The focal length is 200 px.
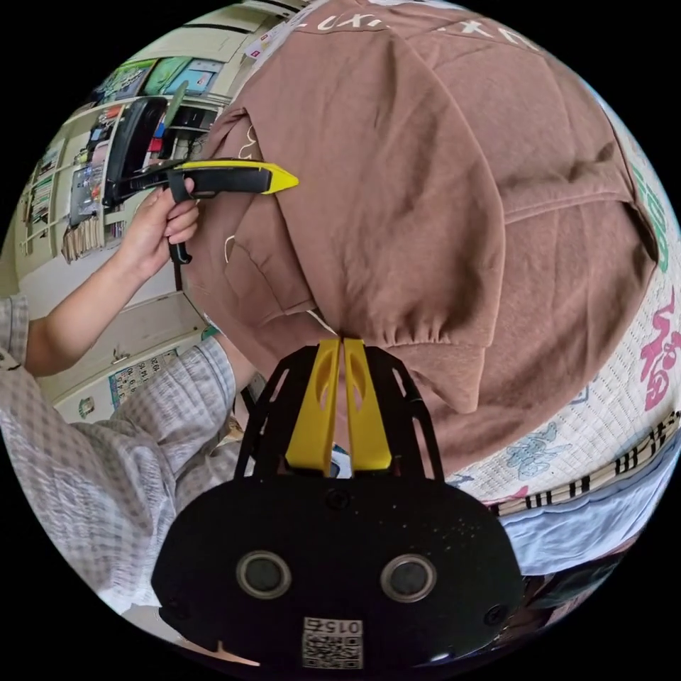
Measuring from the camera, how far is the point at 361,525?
39mm
